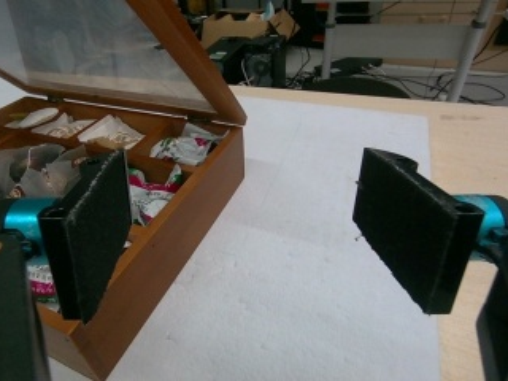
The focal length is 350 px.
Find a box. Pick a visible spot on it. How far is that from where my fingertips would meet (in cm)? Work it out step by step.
Where the fingertips would meet: at (243, 216), depth ≈ 11.2 cm
Box: at (234, 23), depth ≈ 247.0 cm
Forward = object depth - fingertip depth = 247.0 - 11.2 = 235.8 cm
Right of the fingertips ≈ 12.7 cm
Down from the fingertips ≈ -121.7 cm
Distance = √(forward² + right² + down²) = √(235.8² + 12.7² + (-121.7)²) = 265.7 cm
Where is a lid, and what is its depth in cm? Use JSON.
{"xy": [111, 51], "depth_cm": 25.8}
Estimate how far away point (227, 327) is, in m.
0.196
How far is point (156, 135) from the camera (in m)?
0.281
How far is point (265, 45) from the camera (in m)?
1.741
